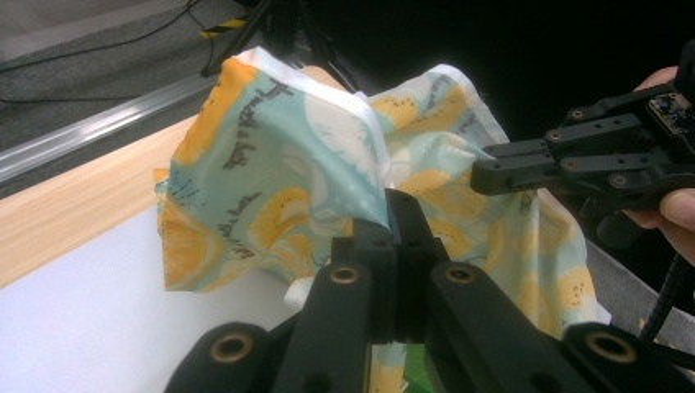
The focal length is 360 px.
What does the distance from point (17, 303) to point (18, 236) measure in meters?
0.081

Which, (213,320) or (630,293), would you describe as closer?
(213,320)

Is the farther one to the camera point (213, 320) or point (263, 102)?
point (213, 320)

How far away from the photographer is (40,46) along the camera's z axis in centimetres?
126.4

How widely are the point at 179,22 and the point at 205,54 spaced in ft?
0.709

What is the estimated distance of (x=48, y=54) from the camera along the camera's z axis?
49.49 inches

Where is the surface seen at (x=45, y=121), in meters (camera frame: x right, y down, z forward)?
(-0.973, -0.241, 1.134)

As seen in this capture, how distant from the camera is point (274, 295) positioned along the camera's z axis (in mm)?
386

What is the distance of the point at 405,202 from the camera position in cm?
11.6

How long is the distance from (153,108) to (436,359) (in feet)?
4.718

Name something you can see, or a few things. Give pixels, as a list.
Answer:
- fruit-print cloth (279, 172)

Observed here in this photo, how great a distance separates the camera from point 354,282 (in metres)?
0.070

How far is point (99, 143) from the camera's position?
1.168 m

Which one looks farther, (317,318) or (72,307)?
(72,307)

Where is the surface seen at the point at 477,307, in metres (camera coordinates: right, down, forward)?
(0.023, 0.020, 0.063)

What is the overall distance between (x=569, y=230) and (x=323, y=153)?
165mm

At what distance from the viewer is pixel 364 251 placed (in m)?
0.083

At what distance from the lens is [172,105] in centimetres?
131.4
